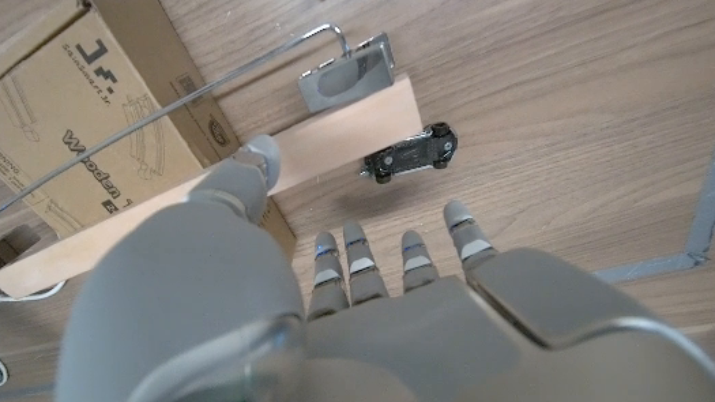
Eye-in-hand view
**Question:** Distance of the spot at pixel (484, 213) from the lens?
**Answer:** 28.4 centimeters

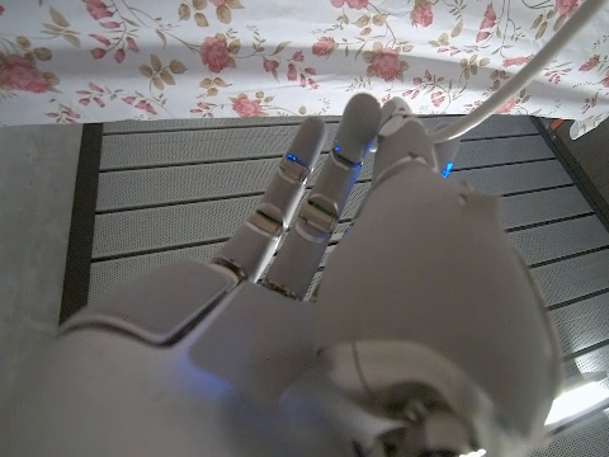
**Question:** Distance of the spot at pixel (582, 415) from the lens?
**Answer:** 103.8 centimeters

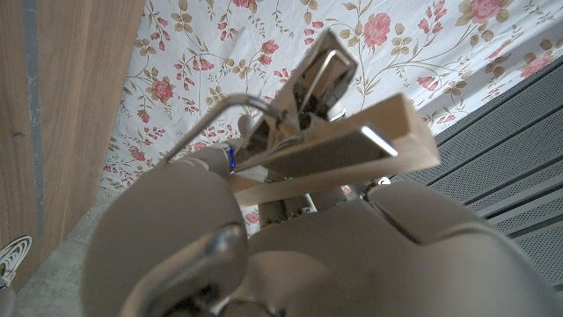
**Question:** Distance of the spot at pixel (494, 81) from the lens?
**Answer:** 50.5 centimeters

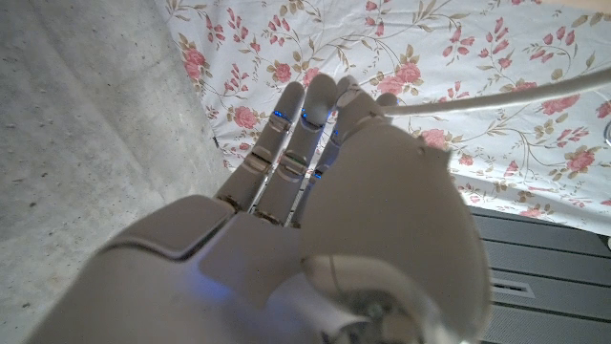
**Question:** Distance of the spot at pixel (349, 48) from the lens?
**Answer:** 52.2 centimeters

